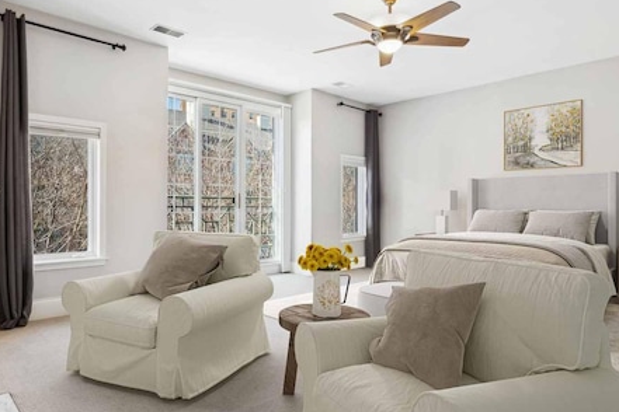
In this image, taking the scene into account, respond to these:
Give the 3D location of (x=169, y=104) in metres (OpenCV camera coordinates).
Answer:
(-1.76, -1.27, 5.47)

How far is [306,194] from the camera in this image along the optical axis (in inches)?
260

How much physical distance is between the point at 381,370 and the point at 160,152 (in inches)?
148

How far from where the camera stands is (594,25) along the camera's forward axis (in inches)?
173

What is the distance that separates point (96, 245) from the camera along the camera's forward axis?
4.18 meters

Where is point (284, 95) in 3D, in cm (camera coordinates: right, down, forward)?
(-40, -168, 680)

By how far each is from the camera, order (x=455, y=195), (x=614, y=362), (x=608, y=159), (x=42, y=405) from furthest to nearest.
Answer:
(x=455, y=195) > (x=608, y=159) > (x=614, y=362) > (x=42, y=405)

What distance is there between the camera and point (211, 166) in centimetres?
589

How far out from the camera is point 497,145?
20.6 ft

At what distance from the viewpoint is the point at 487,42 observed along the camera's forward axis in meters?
4.77

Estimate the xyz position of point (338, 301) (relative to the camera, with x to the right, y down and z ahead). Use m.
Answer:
(0.15, 0.50, 2.35)

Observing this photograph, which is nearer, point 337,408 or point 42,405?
point 337,408

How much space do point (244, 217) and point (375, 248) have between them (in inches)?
92.9

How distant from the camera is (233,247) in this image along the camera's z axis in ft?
9.53

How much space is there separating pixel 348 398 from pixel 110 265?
351cm

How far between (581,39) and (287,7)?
306 centimetres

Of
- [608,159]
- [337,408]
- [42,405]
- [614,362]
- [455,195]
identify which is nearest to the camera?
[337,408]

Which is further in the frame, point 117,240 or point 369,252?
point 369,252

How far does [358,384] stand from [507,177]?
5336 millimetres

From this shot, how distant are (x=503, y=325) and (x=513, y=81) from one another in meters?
5.37

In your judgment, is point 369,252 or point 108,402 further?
point 369,252

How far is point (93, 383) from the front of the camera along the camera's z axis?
247cm

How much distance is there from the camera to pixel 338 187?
275 inches
